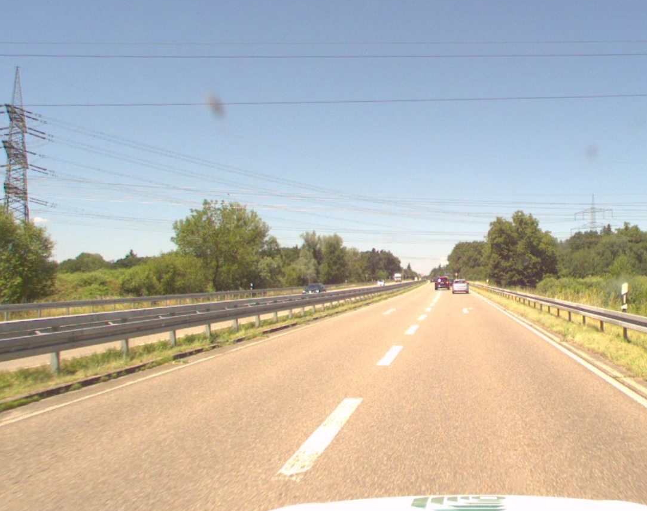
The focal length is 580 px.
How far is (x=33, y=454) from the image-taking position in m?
5.95

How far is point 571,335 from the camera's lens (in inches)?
516

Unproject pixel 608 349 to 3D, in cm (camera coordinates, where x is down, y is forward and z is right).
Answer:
(179, 1034, 558)

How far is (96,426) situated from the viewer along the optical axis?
22.8ft

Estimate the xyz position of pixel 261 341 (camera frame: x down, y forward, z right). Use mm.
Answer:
(2215, 15787, -1403)

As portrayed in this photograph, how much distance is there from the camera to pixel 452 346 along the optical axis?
12748 millimetres

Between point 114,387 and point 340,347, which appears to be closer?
point 114,387

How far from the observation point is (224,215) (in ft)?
257

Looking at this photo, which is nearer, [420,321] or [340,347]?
[340,347]

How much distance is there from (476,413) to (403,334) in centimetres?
972

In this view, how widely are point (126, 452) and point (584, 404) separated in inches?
191

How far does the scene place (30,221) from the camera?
42727 mm

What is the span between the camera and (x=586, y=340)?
39.4 ft

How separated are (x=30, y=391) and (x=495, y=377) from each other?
6.52m

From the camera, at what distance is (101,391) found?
9.34m

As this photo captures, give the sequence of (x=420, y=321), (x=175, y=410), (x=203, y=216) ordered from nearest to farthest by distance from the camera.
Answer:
(x=175, y=410)
(x=420, y=321)
(x=203, y=216)

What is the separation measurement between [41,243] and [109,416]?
1497 inches

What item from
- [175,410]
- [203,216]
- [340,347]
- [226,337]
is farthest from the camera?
[203,216]

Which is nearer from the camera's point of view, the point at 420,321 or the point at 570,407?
the point at 570,407

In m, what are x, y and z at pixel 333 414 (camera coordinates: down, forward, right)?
(1.82, 6.78, 0.18)

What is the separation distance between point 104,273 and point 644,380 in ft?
207

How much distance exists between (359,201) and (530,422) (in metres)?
51.5

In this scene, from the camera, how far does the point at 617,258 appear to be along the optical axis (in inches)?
1462
